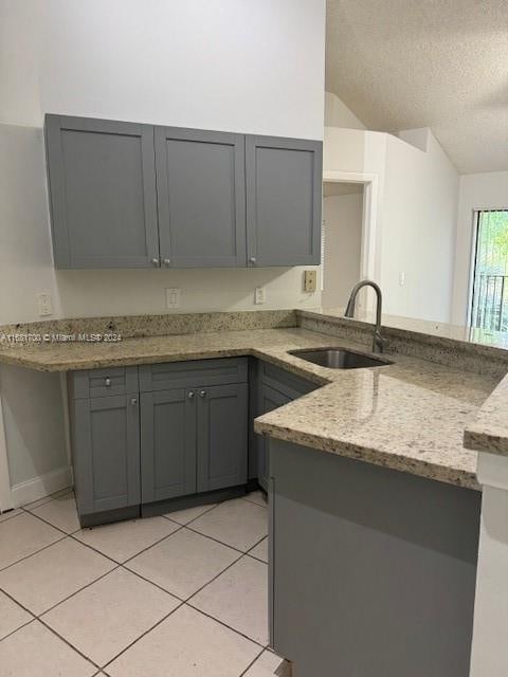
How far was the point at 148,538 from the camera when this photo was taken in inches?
92.4

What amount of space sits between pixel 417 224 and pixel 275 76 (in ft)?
8.25

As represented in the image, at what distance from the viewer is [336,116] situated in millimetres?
4707

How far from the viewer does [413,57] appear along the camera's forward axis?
3.82 m

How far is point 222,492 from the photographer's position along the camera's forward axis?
268 cm

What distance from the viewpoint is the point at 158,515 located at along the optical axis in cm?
255

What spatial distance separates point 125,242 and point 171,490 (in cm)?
132

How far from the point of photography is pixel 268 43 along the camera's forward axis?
2.91 m

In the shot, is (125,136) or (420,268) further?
(420,268)

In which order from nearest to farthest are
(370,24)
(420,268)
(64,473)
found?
(64,473)
(370,24)
(420,268)

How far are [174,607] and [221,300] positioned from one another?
1.78m

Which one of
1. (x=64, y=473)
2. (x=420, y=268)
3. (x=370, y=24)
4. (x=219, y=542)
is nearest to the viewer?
(x=219, y=542)

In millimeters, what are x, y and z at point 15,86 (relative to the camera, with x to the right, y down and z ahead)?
(-1204, -1273, 2436)

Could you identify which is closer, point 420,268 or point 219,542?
point 219,542

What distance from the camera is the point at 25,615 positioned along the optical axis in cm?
186

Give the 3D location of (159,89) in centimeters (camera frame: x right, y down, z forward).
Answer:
(-53, -139, 270)

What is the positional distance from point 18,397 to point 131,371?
0.76 meters

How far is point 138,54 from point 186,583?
8.77ft

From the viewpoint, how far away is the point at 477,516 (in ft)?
3.48

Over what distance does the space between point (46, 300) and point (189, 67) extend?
5.09ft

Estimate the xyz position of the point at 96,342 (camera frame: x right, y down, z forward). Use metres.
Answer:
(-0.89, 0.02, 2.72)

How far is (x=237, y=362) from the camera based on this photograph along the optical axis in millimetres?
2580

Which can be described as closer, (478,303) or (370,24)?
(370,24)
